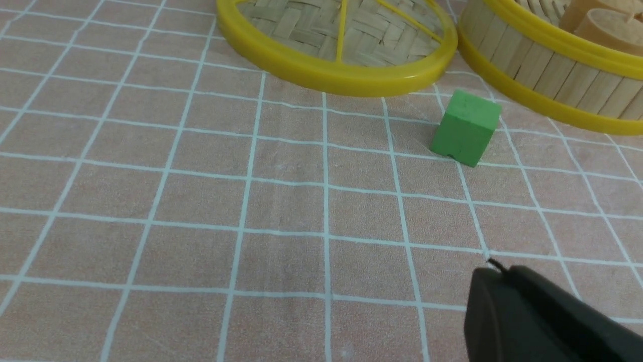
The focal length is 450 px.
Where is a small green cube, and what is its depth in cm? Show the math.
Pixel: (467, 127)
Edges: (453, 158), (480, 98)
Size in pixels = √((480 - 453)² + (158 - 98)²) = 66 px
Physical size ≈ 4.6 cm
Distance from the camera = focal length · physical size / size in pixels = 450 · 4.6 / 66 = 31.4 cm
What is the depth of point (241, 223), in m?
0.251
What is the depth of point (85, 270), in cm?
21.7
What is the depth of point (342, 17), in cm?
36.8
